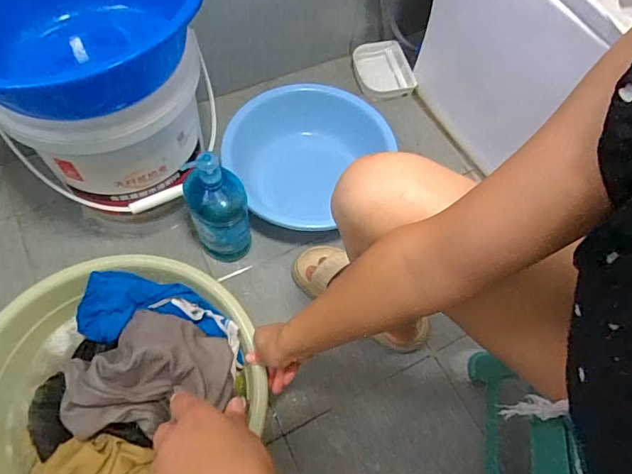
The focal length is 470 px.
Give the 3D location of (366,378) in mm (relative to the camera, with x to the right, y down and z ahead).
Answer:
(85, 241, 797)

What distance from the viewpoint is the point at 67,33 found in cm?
65.9

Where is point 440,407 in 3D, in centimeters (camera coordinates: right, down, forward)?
(20.8, 28.5, 78.3)

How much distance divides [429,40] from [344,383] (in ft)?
2.416

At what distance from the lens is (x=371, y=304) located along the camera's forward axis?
0.429 m

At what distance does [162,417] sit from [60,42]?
1.769 ft

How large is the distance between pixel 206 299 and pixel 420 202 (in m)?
0.397

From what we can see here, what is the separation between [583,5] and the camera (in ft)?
2.150

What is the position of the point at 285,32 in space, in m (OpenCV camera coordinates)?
(-0.069, -0.457, 1.038)

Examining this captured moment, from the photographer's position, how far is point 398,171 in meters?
0.429

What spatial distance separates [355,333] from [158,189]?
1.487ft

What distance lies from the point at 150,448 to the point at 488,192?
21.70 inches

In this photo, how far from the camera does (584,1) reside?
65.6 cm

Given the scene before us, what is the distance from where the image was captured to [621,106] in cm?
24.1

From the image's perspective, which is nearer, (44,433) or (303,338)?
(303,338)

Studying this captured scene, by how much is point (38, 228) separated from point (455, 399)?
804 mm

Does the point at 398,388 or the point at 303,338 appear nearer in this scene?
the point at 303,338

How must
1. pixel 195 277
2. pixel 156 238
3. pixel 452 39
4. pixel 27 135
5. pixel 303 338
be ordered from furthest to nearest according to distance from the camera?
pixel 452 39
pixel 156 238
pixel 195 277
pixel 27 135
pixel 303 338

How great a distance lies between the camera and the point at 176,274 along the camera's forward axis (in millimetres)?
703

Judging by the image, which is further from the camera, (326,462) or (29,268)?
(29,268)

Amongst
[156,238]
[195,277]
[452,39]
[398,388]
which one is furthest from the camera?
[452,39]

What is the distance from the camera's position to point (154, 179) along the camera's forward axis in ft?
2.454

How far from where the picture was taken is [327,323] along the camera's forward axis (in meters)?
0.473
